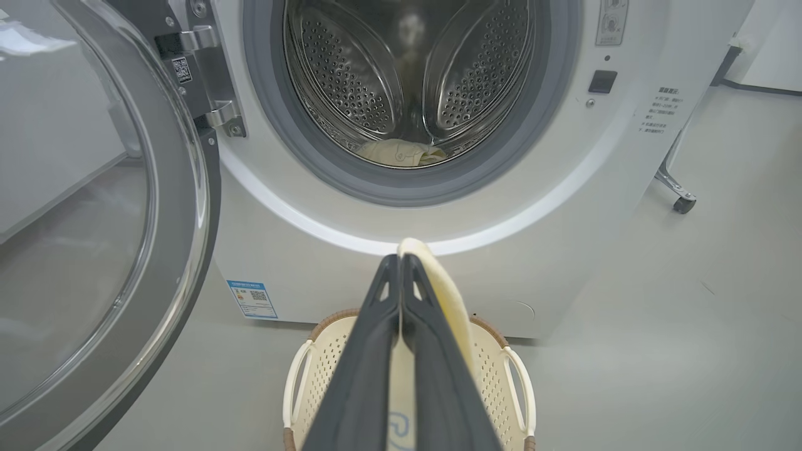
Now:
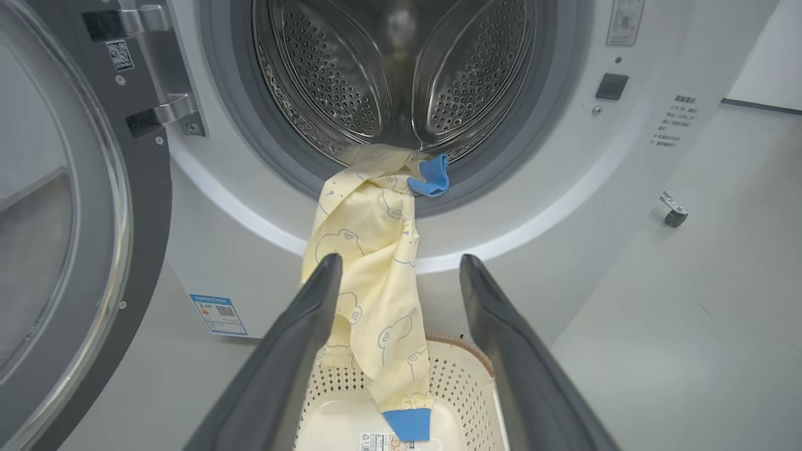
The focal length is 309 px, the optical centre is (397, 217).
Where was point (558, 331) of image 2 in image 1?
[565, 309]
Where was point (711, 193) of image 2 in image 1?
[720, 181]
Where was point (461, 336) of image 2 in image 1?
[474, 314]
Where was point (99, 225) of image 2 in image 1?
[177, 210]
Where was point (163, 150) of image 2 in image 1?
[215, 149]
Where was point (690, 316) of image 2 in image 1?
[696, 298]
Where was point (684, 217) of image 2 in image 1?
[692, 203]
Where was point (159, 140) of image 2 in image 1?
[211, 141]
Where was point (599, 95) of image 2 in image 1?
[591, 89]
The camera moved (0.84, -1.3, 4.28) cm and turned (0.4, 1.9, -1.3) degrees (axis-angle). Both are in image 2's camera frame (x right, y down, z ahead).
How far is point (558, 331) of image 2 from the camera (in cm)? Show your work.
Same point in image 1: (565, 309)
Lens distortion: small
Corrected for the turn = (565, 309) rotated by (-0.4, -1.9, 1.3) degrees = (550, 313)
Shift in y = 313 - 331 = -18 px
Pixels from centre = 313 - 217 = 96 px
Depth = (focal length * move down - pixels from centre * move ahead) / shift = (309 * (-1.3) - 96 * 4.28) / (-18) = (-401.7 - 410.88) / (-18) = -812.58 / (-18) = 45.1 cm
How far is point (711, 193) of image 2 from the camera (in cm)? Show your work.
Same point in image 1: (720, 181)
Lens distortion: too large to triangulate
Depth by eye ≈ 106.4 cm
